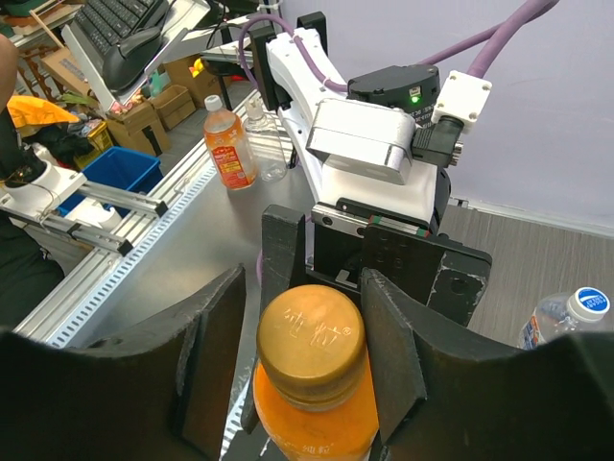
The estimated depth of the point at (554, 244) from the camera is 63 cm.
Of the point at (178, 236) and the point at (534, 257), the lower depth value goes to the point at (534, 257).
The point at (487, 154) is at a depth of 69 cm.
